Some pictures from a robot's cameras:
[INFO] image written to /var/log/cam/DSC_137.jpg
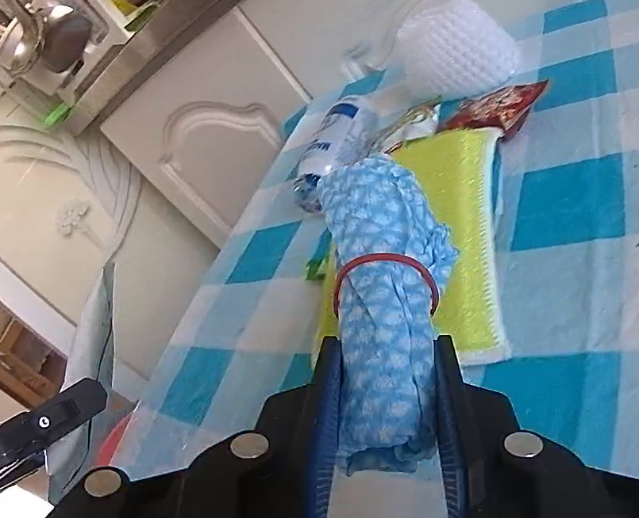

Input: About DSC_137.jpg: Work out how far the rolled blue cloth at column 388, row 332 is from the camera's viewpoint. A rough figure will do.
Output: 12 cm
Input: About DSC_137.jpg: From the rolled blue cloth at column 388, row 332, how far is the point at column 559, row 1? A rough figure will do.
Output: 38 cm
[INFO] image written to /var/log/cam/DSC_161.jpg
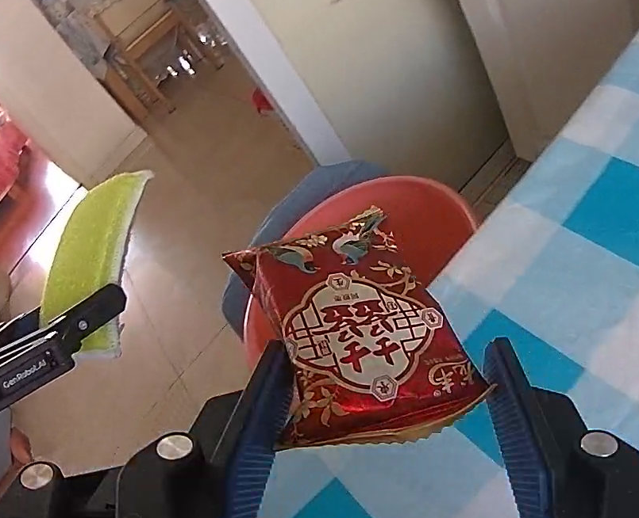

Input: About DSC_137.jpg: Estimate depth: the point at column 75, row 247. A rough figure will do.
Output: 80 cm
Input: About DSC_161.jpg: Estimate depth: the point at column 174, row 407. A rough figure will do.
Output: 120 cm
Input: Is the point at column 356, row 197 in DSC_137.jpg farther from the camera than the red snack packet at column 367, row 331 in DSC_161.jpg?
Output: Yes
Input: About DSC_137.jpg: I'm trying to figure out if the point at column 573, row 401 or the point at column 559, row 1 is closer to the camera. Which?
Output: The point at column 573, row 401
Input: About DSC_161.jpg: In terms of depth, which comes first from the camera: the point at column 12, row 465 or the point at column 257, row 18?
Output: The point at column 12, row 465
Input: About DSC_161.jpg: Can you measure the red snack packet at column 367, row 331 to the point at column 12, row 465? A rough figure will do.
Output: 26 cm
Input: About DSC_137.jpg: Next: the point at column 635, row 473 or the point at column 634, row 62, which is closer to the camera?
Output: The point at column 635, row 473
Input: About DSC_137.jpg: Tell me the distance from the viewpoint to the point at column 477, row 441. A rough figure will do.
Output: 8 cm
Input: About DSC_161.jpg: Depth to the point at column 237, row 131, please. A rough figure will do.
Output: 191 cm
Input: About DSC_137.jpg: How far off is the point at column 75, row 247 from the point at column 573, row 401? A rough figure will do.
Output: 83 cm
